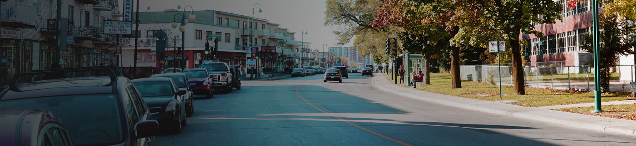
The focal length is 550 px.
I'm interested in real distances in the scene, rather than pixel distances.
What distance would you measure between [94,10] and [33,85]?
134 ft

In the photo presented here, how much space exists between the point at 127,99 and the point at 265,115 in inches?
379

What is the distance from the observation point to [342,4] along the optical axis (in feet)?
170

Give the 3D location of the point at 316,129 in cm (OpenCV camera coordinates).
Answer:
(-3, 122, 1183)

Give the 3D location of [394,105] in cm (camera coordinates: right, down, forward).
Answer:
(279, 120, 1987)

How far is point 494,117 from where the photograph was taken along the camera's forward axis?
50.5 ft

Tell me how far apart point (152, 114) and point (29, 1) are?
24.4 m

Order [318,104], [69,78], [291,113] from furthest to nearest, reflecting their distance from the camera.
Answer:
[318,104] → [291,113] → [69,78]

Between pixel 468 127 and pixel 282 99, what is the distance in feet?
36.5

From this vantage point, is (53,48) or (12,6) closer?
(12,6)

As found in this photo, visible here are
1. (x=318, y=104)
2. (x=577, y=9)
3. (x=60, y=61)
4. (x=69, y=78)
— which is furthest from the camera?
(x=577, y=9)

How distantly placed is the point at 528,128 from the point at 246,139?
6.59 meters

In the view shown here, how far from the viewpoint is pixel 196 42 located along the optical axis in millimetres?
75504

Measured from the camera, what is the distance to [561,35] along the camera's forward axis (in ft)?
174

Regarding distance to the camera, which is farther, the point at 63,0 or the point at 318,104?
the point at 63,0

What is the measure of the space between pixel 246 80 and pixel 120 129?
50518 millimetres

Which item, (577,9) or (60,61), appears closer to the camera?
(60,61)

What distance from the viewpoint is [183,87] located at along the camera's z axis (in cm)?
1688

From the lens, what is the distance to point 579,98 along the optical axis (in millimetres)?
21175

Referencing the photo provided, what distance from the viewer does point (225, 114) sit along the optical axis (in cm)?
1600

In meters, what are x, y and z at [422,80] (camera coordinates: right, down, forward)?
(6.82, 0.50, 35.65)

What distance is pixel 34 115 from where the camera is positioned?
2.63 m

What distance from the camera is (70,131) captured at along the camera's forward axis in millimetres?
5089
